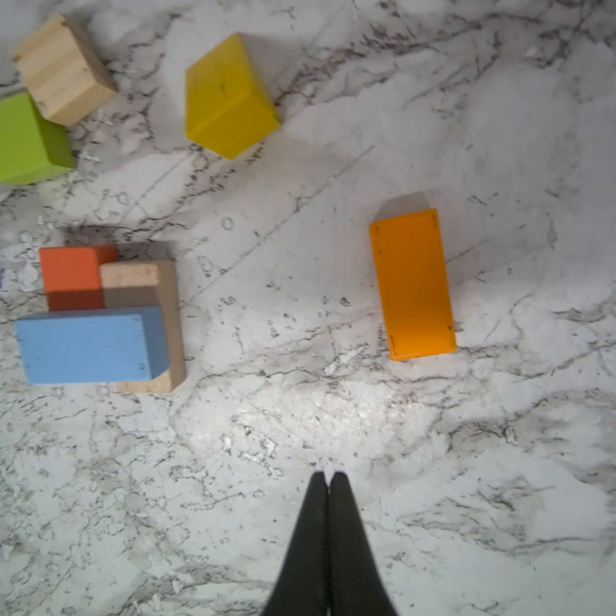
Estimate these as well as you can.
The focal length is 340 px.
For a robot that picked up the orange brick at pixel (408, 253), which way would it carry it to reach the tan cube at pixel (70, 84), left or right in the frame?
left
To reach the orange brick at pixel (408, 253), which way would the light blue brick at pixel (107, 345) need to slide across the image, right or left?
right
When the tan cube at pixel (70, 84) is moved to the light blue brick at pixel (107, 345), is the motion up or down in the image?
down
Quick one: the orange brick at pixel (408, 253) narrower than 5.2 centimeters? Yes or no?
yes
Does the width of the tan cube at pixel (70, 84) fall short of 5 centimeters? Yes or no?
yes
